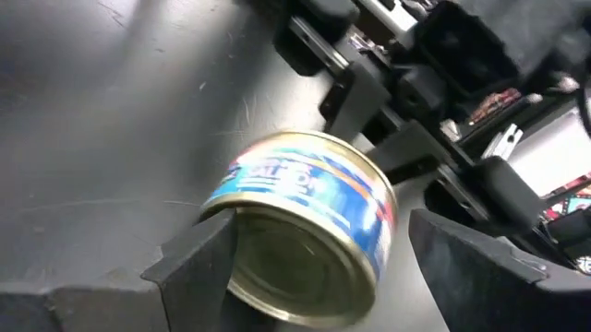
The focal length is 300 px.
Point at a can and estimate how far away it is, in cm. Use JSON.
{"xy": [308, 193], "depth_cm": 10.3}
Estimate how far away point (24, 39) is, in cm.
16.2
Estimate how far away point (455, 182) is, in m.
0.168
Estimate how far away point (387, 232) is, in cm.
11.7
